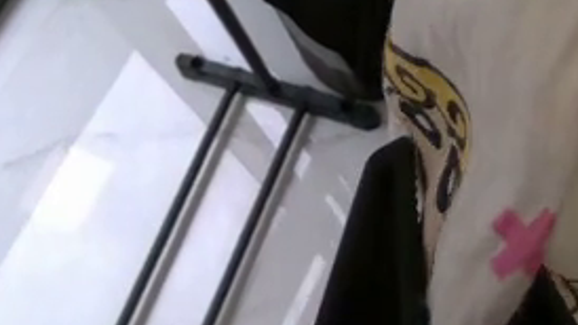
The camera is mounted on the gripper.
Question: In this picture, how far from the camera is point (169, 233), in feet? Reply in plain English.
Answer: The camera depth at point (169, 233) is 4.1 feet.

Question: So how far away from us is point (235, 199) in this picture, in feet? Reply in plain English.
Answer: Point (235, 199) appears at a camera distance of 4.1 feet.

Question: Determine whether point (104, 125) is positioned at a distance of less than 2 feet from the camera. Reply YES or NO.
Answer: NO.

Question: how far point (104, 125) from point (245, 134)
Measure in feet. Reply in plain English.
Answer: The estimated distance from point (245, 134) to point (104, 125) is 1.0 feet.

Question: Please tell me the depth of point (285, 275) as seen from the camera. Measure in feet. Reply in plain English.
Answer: The estimated depth of point (285, 275) from the camera is 3.8 feet.

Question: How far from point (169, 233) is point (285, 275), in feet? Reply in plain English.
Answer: The direct distance between point (285, 275) and point (169, 233) works out to 0.7 feet.

